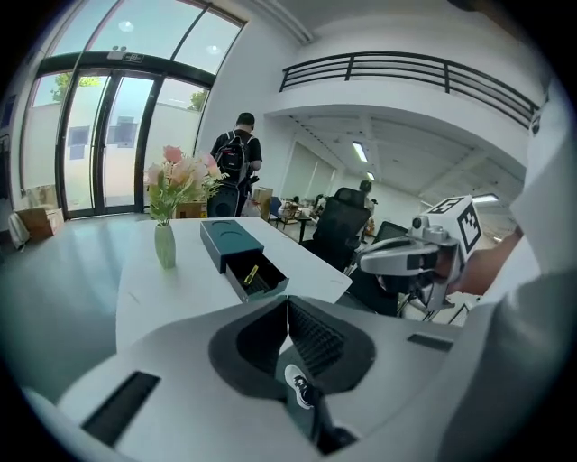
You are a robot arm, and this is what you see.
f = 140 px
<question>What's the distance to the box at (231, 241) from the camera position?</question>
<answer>42.4 centimetres</answer>
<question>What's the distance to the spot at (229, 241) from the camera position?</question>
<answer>42.2 centimetres</answer>
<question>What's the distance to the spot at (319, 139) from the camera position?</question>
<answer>379.6 centimetres</answer>
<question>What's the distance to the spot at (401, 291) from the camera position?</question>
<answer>17.2 centimetres</answer>
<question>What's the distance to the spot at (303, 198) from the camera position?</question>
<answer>492.2 centimetres</answer>
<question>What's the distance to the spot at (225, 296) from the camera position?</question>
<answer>30.5 centimetres</answer>
